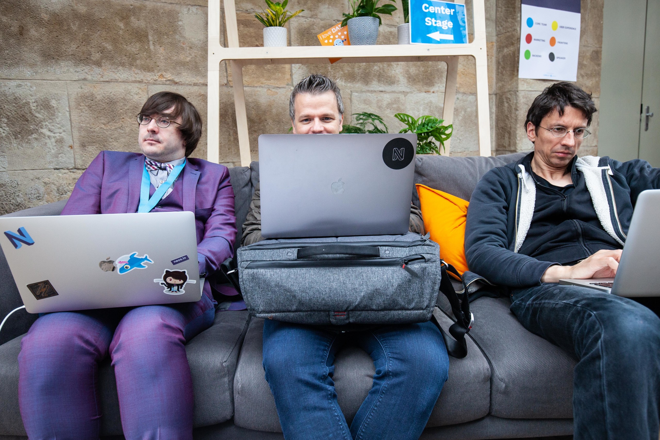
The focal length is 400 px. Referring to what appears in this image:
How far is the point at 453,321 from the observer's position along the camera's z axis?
3.91 ft

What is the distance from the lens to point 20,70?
1.95 m

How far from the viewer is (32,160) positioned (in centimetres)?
202

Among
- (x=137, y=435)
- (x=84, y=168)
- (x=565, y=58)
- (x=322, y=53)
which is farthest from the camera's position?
(x=565, y=58)

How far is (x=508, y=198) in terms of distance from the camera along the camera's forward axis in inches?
53.6

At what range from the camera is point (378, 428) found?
2.88ft

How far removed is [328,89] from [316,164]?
538 millimetres

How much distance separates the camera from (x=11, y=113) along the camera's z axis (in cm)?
196

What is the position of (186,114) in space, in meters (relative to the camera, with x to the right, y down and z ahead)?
(-0.47, -0.34, 1.31)

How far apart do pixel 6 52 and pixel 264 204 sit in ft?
6.15

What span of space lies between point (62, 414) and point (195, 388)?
0.88ft

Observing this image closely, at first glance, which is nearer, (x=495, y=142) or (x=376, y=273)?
(x=376, y=273)

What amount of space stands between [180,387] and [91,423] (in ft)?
0.71

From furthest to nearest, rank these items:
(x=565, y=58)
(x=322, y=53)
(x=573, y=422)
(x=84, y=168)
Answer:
(x=565, y=58) > (x=84, y=168) > (x=322, y=53) > (x=573, y=422)

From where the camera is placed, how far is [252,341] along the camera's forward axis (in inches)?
42.6

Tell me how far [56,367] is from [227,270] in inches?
16.3

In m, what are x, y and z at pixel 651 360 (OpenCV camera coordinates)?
(0.63, 0.28, 0.80)

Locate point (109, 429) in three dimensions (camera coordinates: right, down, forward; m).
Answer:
(-0.52, 0.50, 0.96)

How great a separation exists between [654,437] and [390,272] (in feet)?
1.92

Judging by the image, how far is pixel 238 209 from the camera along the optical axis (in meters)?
1.54

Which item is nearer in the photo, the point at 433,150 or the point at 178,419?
the point at 178,419

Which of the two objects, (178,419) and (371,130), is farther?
(371,130)

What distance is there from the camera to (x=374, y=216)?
95 cm
